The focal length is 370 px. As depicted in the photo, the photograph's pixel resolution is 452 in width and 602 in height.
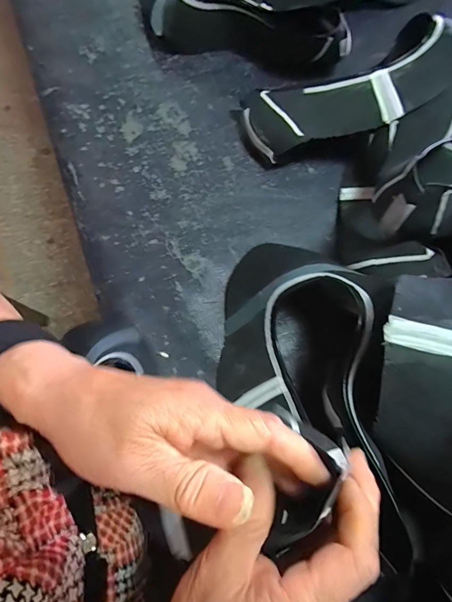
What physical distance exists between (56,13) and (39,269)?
0.822 metres

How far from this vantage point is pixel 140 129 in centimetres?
41.2

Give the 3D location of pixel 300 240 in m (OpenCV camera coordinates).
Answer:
(0.077, -0.063, 0.373)

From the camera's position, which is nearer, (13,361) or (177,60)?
(13,361)

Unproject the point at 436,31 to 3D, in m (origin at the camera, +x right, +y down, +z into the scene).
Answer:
(0.199, -0.256, 0.337)

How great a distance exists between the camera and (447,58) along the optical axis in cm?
32.7

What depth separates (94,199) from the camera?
0.386 metres

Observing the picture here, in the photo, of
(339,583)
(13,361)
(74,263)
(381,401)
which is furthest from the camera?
(74,263)

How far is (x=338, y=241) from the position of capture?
14.17 inches

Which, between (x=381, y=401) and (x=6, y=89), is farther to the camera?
(x=6, y=89)

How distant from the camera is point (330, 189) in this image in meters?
0.386

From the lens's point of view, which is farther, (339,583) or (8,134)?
(8,134)

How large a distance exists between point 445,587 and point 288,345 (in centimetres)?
20.7

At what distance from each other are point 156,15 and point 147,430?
467 mm

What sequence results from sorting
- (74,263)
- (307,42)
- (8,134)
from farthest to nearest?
(8,134) → (74,263) → (307,42)

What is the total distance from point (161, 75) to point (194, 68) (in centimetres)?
4.0

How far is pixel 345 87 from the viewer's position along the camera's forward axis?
36.2cm

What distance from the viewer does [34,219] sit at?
120.4 centimetres

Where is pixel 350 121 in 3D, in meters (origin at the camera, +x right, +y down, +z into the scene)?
(0.121, -0.175, 0.350)

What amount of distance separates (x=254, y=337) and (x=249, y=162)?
0.649ft

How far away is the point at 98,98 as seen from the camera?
1.395 feet

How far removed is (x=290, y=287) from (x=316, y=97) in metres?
0.212

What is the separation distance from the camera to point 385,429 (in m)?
0.234
